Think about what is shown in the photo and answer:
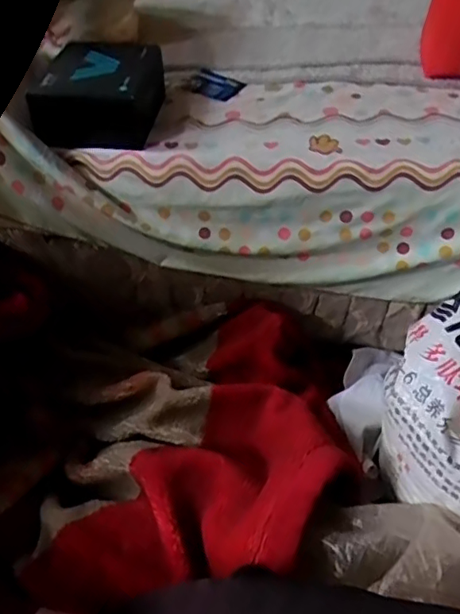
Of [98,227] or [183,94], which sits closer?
[98,227]

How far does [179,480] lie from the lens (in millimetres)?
679

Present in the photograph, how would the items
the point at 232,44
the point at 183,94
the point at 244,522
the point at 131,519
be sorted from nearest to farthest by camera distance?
the point at 244,522 < the point at 131,519 < the point at 183,94 < the point at 232,44

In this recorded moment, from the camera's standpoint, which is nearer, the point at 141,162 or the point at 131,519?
the point at 131,519

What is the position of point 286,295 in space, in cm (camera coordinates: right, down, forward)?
(9.3, -1.8, 93.7)

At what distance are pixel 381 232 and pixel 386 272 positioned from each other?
0.066m

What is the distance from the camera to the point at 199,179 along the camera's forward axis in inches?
31.76

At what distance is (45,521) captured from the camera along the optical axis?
730mm

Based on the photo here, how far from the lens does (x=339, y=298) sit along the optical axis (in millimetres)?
921

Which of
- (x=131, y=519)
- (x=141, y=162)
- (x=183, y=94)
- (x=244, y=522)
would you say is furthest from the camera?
(x=183, y=94)

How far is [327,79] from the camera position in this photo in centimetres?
95.3

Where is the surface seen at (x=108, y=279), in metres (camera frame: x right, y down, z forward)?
(-0.205, -0.046, 0.961)

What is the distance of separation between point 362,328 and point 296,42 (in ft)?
1.801

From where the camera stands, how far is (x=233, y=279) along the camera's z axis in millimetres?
914

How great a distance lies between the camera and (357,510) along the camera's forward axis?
65.4 cm

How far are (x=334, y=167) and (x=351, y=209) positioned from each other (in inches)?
2.61

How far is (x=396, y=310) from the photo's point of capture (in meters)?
0.921

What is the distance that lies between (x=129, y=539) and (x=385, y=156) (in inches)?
24.08

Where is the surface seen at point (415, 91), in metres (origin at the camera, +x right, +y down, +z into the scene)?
(0.301, -0.348, 0.918)

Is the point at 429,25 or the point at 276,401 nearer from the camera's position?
the point at 276,401

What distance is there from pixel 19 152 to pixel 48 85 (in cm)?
10.0

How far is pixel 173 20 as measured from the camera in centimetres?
109.4

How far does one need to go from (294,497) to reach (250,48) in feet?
2.556
